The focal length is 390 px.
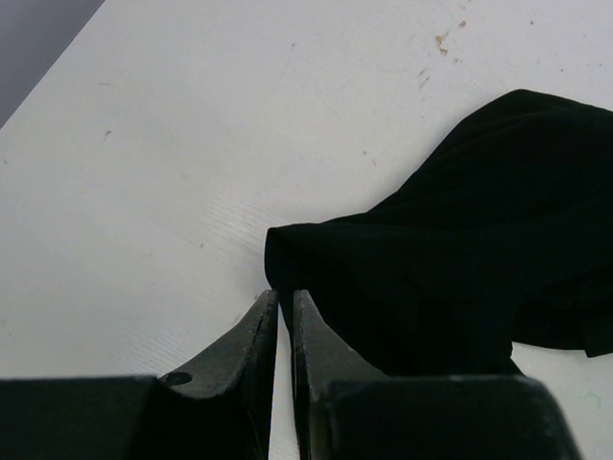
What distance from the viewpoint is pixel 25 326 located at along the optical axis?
0.969ft

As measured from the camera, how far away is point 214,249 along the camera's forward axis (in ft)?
1.037

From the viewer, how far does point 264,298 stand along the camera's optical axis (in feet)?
0.448

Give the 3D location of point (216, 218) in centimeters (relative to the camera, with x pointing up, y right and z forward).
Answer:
(0.9, -7.4, 32.2)

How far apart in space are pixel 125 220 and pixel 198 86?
0.136m

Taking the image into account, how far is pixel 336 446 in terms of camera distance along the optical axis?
0.031 m

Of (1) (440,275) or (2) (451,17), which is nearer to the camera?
(1) (440,275)

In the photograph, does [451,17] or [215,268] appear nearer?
[215,268]

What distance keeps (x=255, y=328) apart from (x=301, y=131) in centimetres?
26.4

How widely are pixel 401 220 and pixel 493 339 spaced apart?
109 mm

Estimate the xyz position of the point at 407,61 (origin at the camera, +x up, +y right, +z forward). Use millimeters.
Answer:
(159, 95, 367)

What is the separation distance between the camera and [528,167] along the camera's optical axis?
0.972ft

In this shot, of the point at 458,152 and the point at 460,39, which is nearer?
the point at 458,152

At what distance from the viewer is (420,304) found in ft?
0.933

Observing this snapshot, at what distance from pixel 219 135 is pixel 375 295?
7.43 inches

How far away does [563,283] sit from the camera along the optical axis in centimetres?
28.9

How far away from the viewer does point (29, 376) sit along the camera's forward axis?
0.942ft

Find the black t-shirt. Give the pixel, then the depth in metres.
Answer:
(462, 250), 0.289 metres
